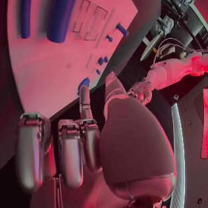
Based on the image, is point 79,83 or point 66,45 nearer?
point 66,45

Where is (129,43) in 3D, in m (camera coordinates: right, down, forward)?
(0.159, -0.300, 0.493)

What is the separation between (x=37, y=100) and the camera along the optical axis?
7.83 inches

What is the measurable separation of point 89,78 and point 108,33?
183 millimetres

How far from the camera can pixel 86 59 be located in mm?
269

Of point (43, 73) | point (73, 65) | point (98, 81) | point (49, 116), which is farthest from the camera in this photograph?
point (98, 81)

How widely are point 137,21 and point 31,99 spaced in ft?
1.578

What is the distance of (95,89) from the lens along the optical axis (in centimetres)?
60.3

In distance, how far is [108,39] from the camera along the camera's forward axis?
251 millimetres

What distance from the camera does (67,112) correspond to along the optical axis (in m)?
0.434

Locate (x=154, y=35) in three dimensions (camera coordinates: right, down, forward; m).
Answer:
(0.936, -1.041, 1.341)

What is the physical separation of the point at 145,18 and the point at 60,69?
1.582 feet

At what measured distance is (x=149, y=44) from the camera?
1404mm

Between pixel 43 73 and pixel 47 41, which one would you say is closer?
pixel 47 41

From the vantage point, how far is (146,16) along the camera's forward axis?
36.0cm

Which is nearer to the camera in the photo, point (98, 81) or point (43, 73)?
point (43, 73)

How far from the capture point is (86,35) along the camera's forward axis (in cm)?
17.6

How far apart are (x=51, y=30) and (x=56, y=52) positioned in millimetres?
66

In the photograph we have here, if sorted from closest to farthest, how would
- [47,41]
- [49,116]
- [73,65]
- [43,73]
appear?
[47,41], [43,73], [73,65], [49,116]

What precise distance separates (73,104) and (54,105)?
0.588 feet

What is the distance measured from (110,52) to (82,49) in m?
0.190

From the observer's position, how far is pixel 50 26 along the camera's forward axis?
0.098 m

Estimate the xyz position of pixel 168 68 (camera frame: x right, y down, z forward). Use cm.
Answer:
(32.8, -14.9, 37.1)
